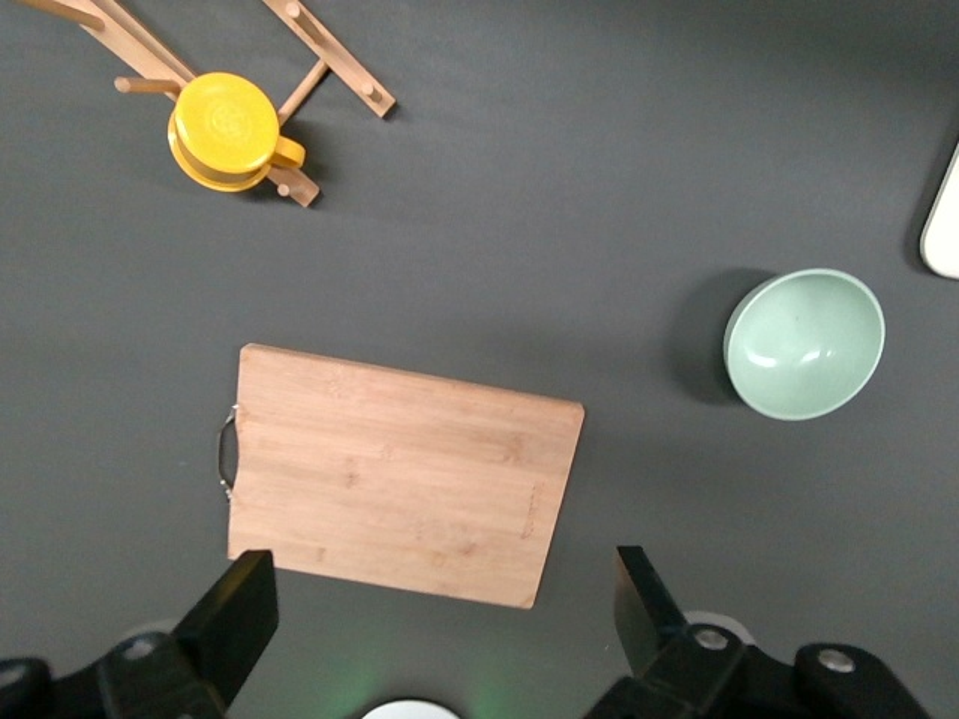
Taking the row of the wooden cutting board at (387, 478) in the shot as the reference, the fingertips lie below it.
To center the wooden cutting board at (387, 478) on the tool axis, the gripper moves 8.7 centimetres left and 8.6 centimetres down.
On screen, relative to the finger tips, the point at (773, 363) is higher.
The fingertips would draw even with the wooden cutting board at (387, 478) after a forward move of 40.9 centimetres.
